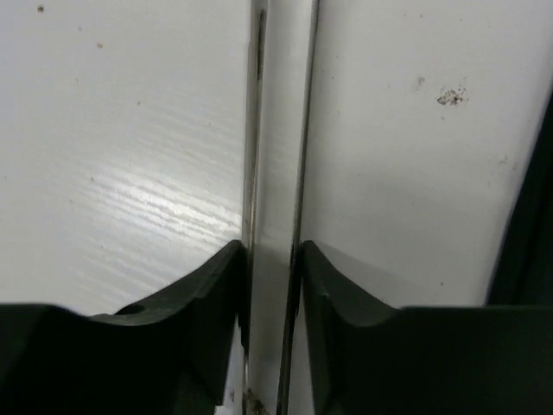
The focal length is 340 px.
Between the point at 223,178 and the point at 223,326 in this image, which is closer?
the point at 223,326

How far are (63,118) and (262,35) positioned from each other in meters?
0.100

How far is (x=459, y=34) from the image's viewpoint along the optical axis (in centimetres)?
15.6

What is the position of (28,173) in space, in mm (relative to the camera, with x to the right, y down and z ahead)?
(-118, -15, 154)

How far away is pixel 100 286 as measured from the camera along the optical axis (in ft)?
0.495

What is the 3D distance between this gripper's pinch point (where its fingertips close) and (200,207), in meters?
0.037

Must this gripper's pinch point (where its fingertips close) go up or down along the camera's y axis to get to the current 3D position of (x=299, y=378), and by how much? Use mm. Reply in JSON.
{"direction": "down", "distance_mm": 56}

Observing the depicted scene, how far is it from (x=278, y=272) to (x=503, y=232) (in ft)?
0.334

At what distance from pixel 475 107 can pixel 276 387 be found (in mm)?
154

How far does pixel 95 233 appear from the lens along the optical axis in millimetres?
152

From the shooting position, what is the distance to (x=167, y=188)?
15.3 centimetres

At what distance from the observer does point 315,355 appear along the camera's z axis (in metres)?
0.092

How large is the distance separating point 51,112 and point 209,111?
2.92 inches

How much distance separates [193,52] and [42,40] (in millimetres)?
72

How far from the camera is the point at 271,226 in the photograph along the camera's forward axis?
5.95 inches

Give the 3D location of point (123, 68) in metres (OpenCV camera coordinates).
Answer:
(-0.075, -0.064, 0.157)

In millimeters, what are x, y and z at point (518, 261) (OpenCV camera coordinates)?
(100, 24, 142)

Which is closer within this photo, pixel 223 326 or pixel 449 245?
pixel 223 326

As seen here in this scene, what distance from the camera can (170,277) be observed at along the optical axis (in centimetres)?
15.1

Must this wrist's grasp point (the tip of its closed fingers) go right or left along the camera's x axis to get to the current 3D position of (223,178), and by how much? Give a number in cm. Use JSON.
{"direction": "left", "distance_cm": 2.2}

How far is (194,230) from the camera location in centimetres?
15.2

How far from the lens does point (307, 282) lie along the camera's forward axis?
0.379 ft

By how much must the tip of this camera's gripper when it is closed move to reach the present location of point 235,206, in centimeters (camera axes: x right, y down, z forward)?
(-1.6, -1.9, 0.3)

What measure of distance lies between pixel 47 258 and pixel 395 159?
0.536 ft

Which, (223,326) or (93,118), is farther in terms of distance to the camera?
(93,118)
